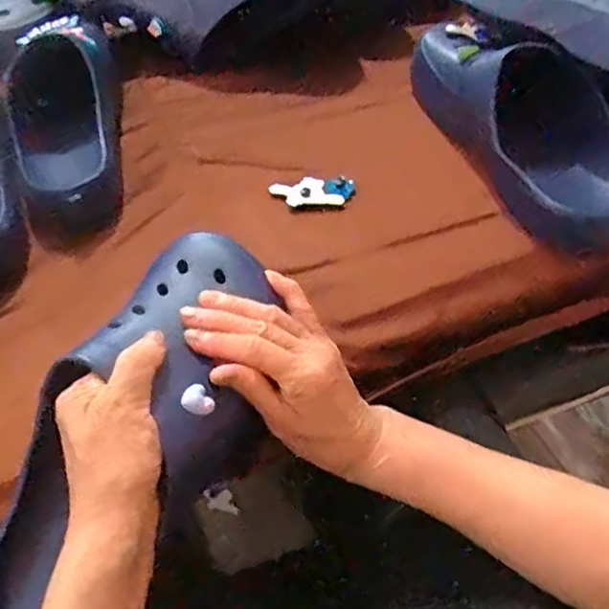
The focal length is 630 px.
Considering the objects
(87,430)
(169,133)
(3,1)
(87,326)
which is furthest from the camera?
(3,1)

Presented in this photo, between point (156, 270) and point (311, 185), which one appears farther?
point (311, 185)

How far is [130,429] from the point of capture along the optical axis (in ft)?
1.072

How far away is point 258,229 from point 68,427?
0.253m

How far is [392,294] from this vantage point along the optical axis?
0.473 meters

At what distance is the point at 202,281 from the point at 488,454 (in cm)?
21.7

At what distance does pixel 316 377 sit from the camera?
0.380 m

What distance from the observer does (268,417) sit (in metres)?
0.387

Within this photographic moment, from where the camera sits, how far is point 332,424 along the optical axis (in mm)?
387

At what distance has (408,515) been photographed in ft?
1.323

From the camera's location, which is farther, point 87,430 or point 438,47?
point 438,47

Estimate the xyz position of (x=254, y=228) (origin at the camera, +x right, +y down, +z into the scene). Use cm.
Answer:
(-4.2, -6.4, 53.2)

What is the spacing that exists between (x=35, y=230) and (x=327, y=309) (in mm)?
272

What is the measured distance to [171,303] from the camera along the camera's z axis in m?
0.406

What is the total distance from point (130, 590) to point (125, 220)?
1.018 ft

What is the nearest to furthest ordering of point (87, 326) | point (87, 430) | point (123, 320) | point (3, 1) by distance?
1. point (87, 430)
2. point (123, 320)
3. point (87, 326)
4. point (3, 1)

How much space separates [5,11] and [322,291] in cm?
51.9

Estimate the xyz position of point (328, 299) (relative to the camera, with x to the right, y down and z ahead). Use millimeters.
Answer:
(18, -4, 471)

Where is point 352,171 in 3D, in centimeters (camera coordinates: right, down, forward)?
(5.0, -13.8, 65.8)

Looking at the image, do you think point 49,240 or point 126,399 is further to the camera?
point 49,240

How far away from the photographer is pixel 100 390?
1.110 ft

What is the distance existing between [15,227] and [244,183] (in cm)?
19.4

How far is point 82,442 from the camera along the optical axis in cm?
32.5
